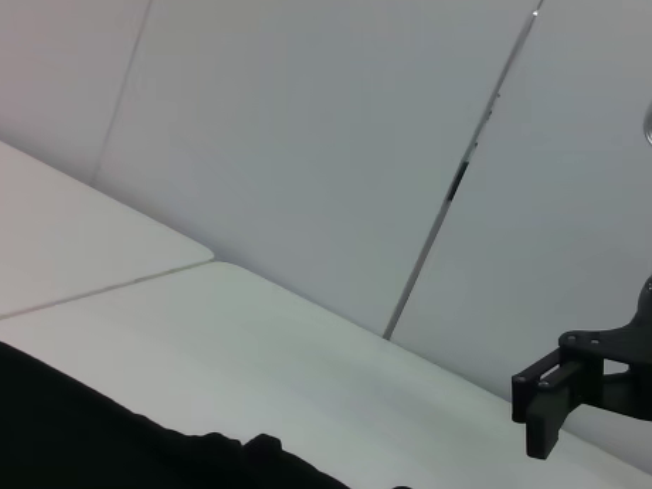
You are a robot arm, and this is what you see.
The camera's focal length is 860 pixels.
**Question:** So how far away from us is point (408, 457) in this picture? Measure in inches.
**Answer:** About 25.3 in.

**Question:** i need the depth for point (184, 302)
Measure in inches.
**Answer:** About 30.3 in.

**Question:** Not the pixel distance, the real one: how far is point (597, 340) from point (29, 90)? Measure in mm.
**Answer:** About 799 mm.

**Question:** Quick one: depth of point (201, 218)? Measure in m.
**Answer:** About 0.957 m.

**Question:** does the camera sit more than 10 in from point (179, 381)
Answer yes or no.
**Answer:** Yes.

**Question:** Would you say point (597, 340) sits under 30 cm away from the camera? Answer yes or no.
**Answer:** No.

